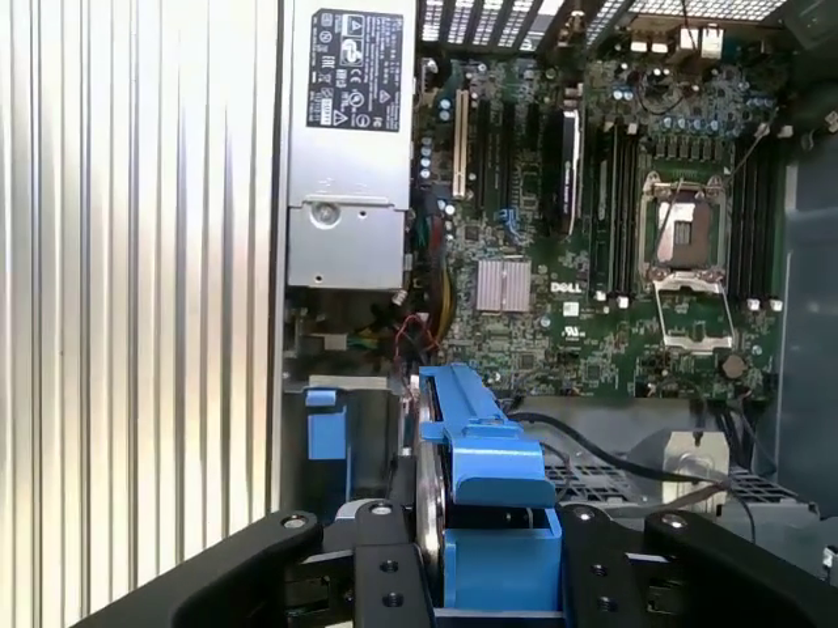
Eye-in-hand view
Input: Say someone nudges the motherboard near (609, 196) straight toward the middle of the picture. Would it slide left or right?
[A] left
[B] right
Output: A
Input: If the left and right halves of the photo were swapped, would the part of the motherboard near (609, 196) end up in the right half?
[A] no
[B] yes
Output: A
